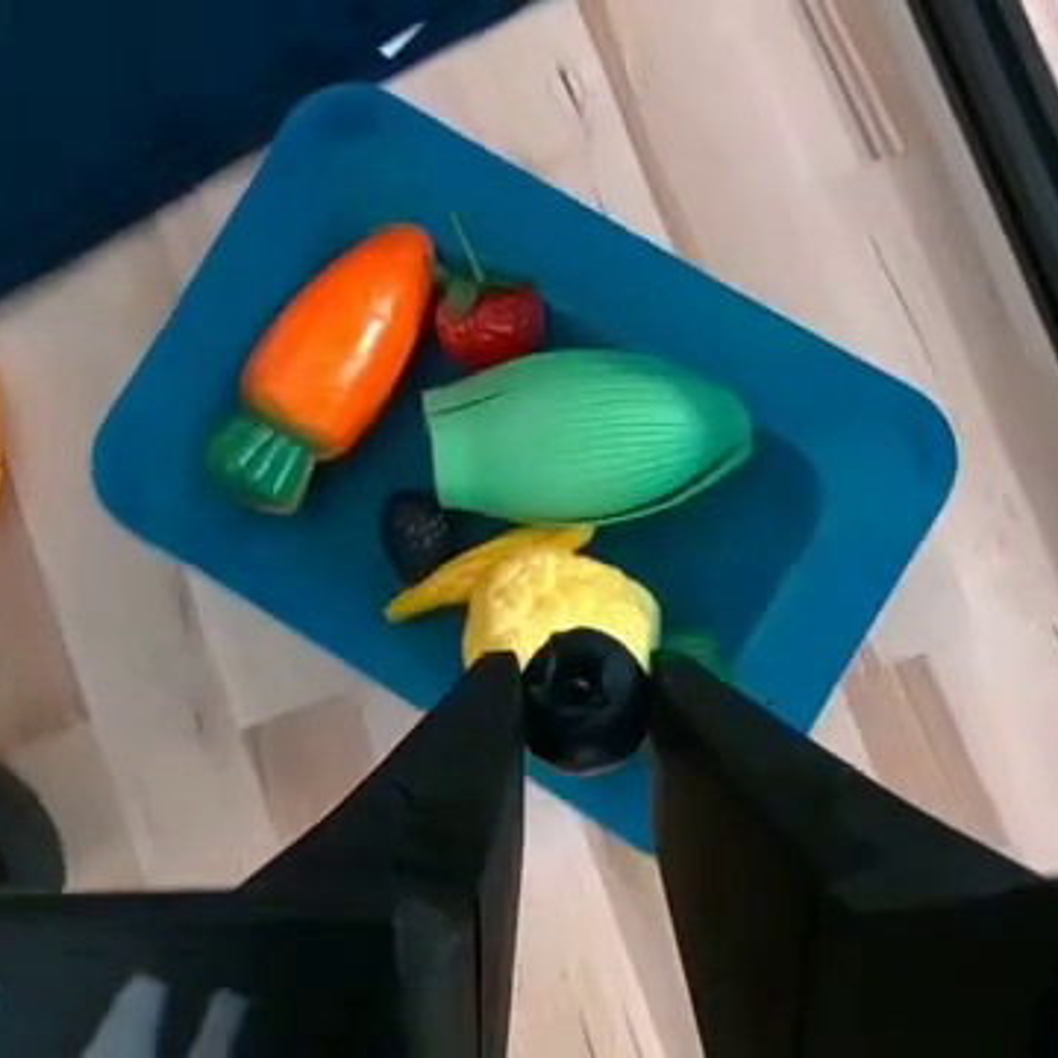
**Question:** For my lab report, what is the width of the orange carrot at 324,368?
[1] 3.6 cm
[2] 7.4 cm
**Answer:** 1

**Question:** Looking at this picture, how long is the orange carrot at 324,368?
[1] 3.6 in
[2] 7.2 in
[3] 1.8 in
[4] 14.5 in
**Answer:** 1

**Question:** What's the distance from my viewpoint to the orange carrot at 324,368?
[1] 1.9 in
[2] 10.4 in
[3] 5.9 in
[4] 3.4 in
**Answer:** 2

